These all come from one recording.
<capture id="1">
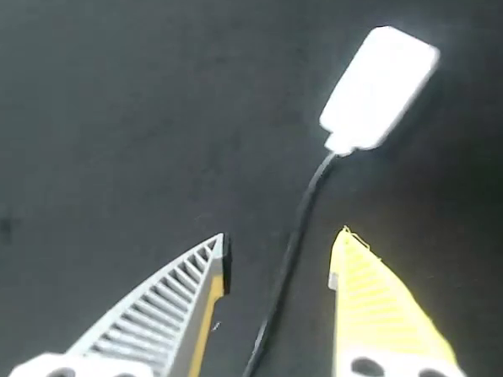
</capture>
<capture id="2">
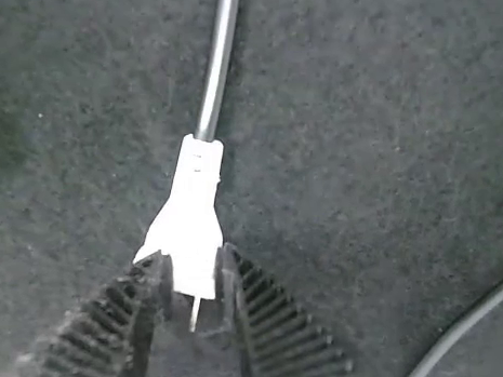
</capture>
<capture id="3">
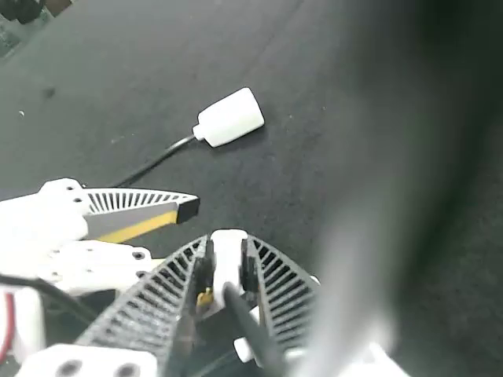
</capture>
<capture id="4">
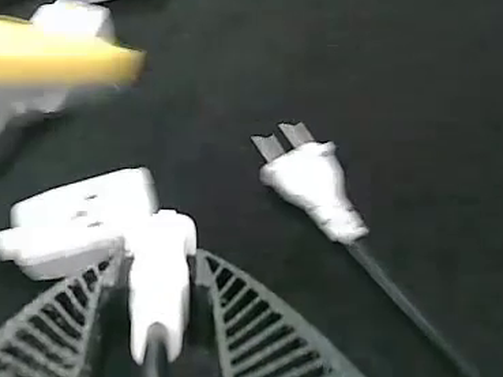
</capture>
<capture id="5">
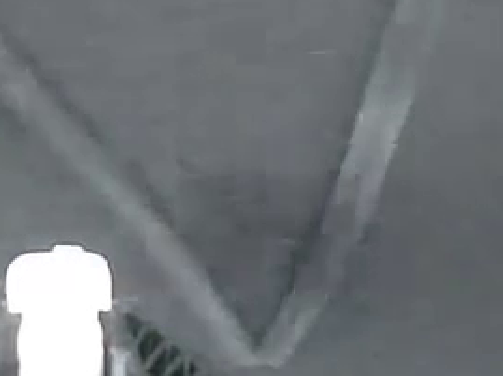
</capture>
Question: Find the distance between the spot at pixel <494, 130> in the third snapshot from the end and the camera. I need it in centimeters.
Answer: 22.3 cm

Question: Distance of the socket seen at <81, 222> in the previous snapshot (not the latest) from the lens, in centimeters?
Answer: 21.5 cm

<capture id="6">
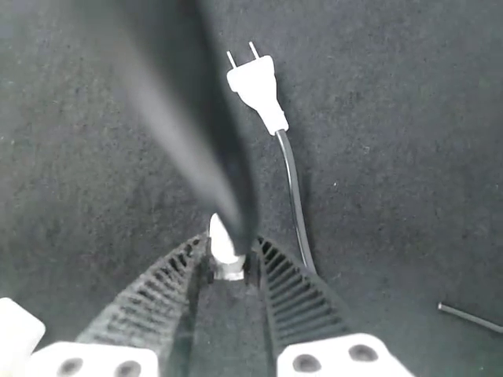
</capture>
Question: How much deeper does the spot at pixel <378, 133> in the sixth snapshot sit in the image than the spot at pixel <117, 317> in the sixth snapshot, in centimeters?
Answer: 9.0 cm

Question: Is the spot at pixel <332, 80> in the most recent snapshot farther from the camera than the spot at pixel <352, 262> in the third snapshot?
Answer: No

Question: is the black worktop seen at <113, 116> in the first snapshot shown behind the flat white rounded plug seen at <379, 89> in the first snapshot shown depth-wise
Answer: Yes

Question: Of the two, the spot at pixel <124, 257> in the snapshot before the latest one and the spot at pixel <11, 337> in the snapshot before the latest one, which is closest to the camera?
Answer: The spot at pixel <11, 337> in the snapshot before the latest one

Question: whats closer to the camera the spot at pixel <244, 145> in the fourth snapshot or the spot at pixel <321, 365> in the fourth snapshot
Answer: The spot at pixel <321, 365> in the fourth snapshot

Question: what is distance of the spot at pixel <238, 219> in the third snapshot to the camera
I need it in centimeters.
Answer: 25.6 cm

